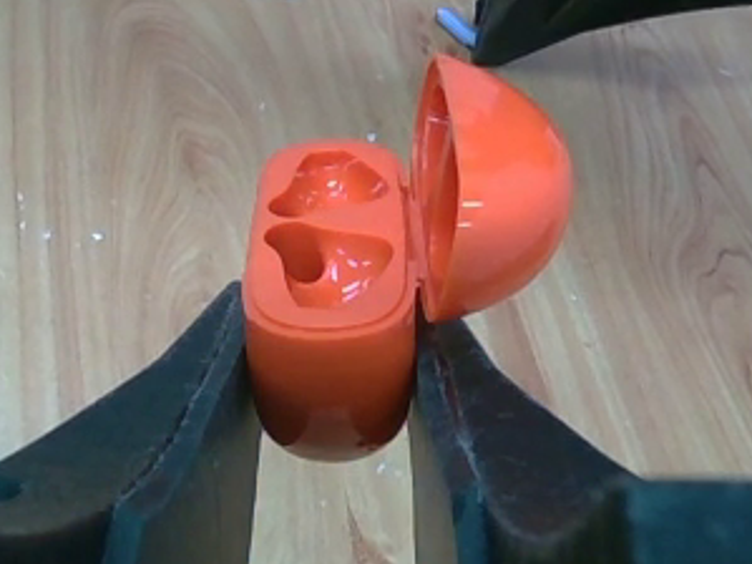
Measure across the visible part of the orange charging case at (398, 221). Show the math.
Physical size ≈ 4.7 cm
Endpoints: (255, 384), (515, 90)
Apparent size = √((515 - 255)² + (384 - 90)²) = 392 px
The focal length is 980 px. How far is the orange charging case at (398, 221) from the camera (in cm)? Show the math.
Depth = focal length × physical size / apparent size = 980 × 4.7 / 392 = 11.8 cm
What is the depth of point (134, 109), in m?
0.323
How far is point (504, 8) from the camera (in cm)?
33.1
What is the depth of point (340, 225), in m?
0.124
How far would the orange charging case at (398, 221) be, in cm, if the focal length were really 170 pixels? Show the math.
Depth = focal length × physical size / apparent size = 170 × 4.7 / 392 = 2.0 cm
